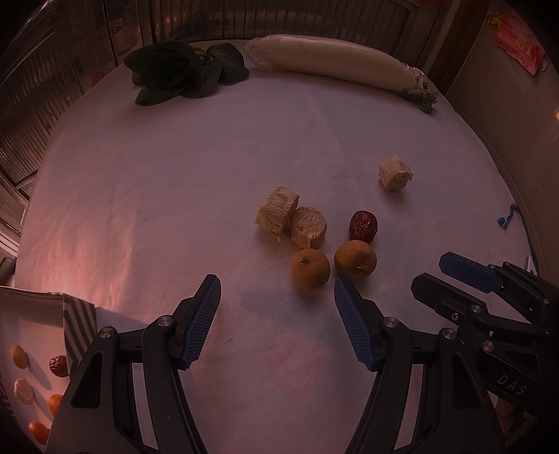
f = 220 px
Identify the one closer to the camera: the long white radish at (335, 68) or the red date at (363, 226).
the red date
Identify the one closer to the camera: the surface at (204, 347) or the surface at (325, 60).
It looks like the surface at (204, 347) is nearer.
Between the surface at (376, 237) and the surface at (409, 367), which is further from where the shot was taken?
It's the surface at (376, 237).
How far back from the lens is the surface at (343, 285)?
Close to 10.6 cm.
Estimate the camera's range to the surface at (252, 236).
14.9 cm from the camera.
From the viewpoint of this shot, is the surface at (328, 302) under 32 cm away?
yep
